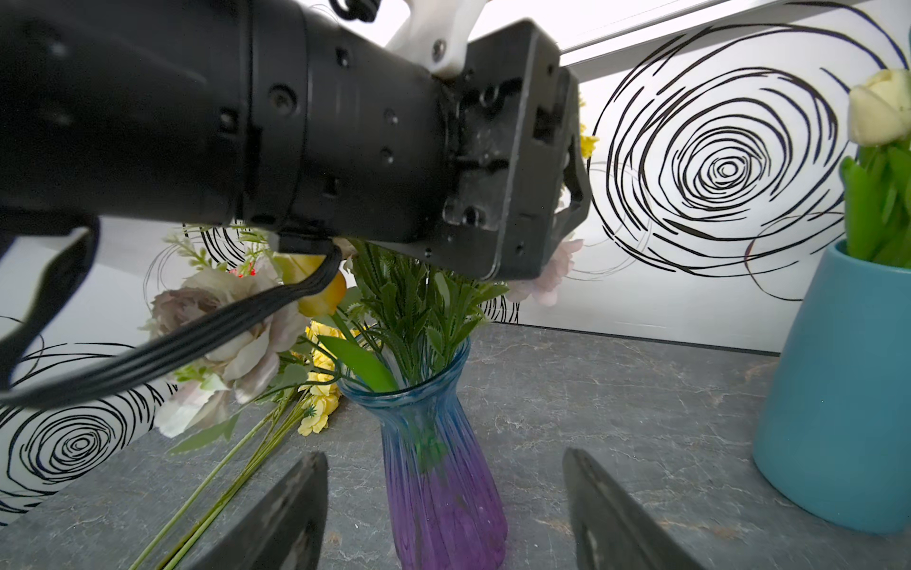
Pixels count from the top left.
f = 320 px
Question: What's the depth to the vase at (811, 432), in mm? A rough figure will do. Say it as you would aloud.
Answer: two hundred sixty-one millimetres

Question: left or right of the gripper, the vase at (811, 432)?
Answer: right

